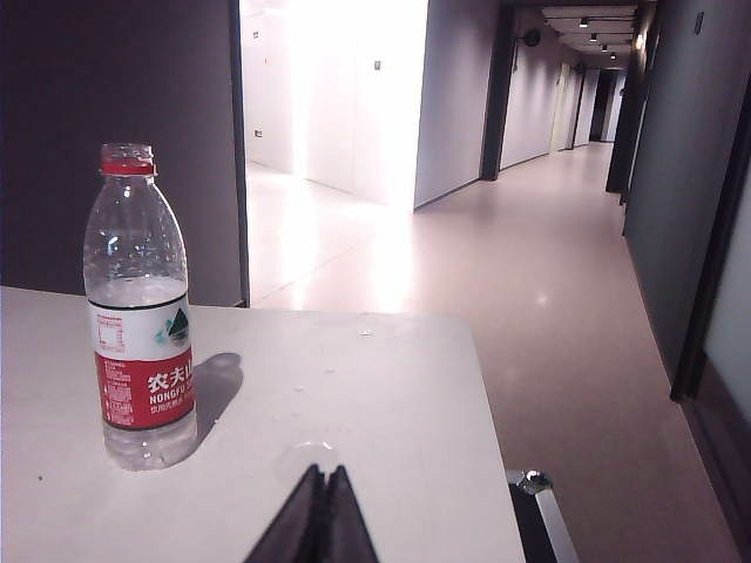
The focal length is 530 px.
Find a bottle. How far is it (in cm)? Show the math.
Position in the image: (134, 251)
Edge pixels: (125, 143), (149, 468)
Span in pixels = sqrt((149 - 125)^2 + (468 - 143)^2) = 326 px
Actual span: about 22.8 cm
Depth = focal length * actual span / span in pixels = 530 * 22.8 / 326 = 37.1 cm
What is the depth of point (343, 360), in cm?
57.9
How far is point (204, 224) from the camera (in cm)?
228.3
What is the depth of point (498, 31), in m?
6.655
